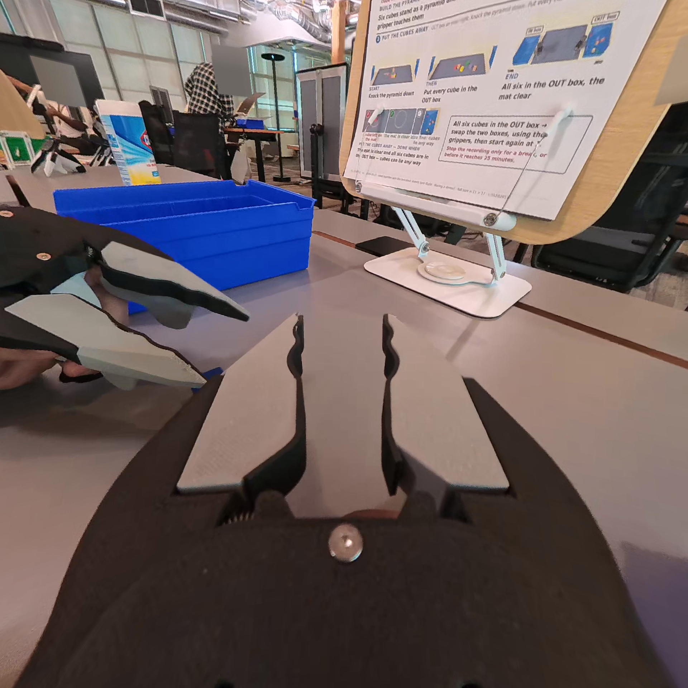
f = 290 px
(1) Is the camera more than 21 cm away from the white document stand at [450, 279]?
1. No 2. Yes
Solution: 2
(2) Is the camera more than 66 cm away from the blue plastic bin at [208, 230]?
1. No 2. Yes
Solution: 1
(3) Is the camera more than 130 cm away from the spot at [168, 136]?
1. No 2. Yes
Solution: 2
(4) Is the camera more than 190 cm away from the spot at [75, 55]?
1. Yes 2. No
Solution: 1
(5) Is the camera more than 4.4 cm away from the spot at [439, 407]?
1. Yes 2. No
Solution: 1
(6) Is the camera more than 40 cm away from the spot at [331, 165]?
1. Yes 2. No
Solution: 1
